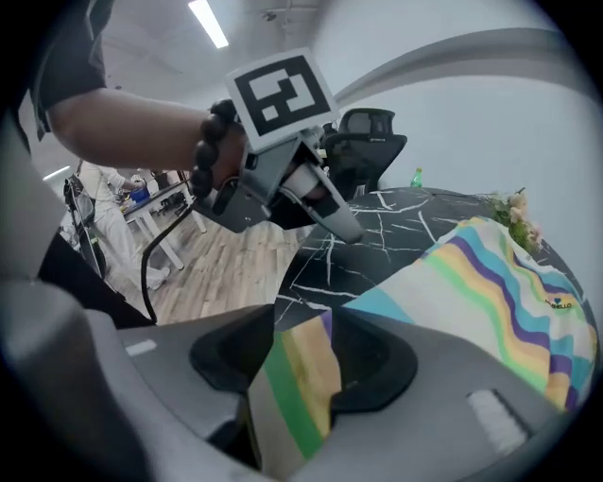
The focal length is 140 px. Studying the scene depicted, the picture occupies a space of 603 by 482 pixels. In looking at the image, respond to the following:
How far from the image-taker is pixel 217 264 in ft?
4.209

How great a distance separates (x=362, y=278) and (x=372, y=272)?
1.7cm

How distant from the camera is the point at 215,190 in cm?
13.0

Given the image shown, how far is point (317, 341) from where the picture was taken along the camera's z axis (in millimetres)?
103

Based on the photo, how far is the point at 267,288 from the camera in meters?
1.007

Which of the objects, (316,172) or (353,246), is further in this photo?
(353,246)

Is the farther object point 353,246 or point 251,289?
point 251,289

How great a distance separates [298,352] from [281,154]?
0.527 feet

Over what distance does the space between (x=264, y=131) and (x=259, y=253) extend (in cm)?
130.8

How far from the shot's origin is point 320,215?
136mm

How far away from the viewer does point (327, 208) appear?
13.3 centimetres

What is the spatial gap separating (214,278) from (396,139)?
1688 mm

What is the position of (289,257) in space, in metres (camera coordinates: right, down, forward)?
(-0.103, 0.145, 1.238)

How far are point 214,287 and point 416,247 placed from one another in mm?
1310

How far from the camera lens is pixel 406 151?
2.767 ft

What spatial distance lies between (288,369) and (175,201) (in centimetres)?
373.8

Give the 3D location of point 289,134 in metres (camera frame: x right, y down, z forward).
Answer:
(-0.010, -0.083, 0.096)

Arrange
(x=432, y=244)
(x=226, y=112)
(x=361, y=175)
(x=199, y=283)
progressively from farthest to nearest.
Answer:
(x=199, y=283), (x=361, y=175), (x=432, y=244), (x=226, y=112)

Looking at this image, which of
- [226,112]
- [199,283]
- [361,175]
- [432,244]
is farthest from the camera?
[199,283]

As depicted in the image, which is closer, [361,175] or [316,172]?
[316,172]

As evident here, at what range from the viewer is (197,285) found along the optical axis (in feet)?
3.566

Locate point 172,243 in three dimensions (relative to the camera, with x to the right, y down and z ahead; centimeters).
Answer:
(-193.2, 4.7, 172.5)

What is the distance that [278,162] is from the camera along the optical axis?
10.5 centimetres
